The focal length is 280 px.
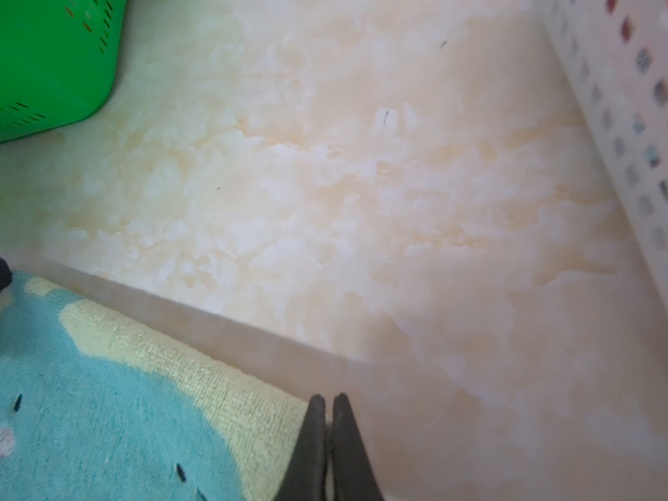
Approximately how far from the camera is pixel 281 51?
6.89 inches

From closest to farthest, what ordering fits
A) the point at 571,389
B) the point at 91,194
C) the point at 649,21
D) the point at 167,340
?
the point at 649,21 < the point at 571,389 < the point at 167,340 < the point at 91,194

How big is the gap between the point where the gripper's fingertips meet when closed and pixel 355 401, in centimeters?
3.1

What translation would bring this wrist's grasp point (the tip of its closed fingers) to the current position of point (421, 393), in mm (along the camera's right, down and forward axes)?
(39, 5, 21)

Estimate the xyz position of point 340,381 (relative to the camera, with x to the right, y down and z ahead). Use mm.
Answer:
(3, 54, 123)

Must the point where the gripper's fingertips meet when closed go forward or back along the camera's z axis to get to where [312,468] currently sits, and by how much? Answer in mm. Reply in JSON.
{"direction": "back", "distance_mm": 30}

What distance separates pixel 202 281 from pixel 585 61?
19.1cm

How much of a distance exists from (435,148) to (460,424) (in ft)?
0.37

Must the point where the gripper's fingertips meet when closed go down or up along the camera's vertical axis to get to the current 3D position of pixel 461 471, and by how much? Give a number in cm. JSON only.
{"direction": "down", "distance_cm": 2.8}

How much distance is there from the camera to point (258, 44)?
7.13 inches

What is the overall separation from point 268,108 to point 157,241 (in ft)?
0.32

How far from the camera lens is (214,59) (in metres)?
0.19

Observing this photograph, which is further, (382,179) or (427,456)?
(382,179)

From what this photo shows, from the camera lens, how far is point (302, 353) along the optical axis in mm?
130

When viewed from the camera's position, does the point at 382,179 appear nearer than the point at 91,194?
Yes

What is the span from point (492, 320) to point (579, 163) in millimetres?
74

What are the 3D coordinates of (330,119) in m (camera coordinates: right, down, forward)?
(-0.002, -0.068, 0.155)

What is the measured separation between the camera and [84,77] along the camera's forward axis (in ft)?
0.58

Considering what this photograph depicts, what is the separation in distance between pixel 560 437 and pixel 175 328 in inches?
6.80

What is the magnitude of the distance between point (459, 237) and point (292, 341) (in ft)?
0.29

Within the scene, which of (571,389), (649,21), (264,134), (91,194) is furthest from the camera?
(91,194)

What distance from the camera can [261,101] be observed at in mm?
169

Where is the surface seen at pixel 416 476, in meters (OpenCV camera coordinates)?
(0.032, 0.082, 0.110)

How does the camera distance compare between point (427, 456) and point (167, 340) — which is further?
point (167, 340)

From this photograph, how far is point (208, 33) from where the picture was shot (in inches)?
7.64

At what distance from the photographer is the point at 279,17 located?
182 millimetres

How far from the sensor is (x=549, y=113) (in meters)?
0.13
